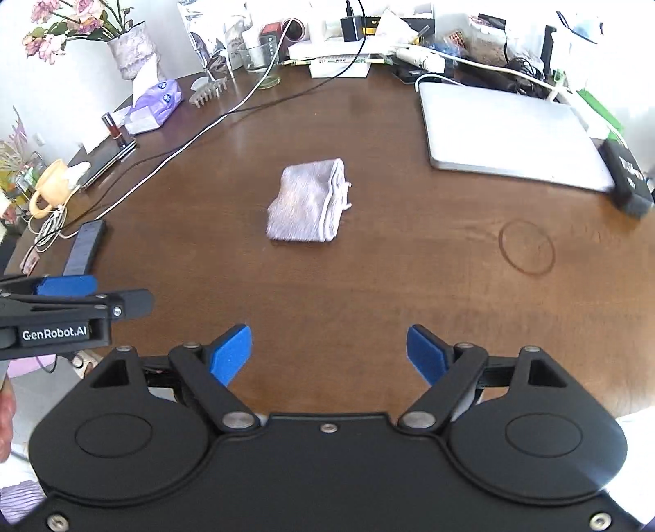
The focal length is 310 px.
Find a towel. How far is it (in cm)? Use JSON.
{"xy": [306, 211], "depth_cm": 34.2}
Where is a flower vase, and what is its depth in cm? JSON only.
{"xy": [133, 48], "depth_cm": 54.6}
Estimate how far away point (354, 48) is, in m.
0.523
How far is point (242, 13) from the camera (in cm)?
56.1
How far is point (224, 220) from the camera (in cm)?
37.3
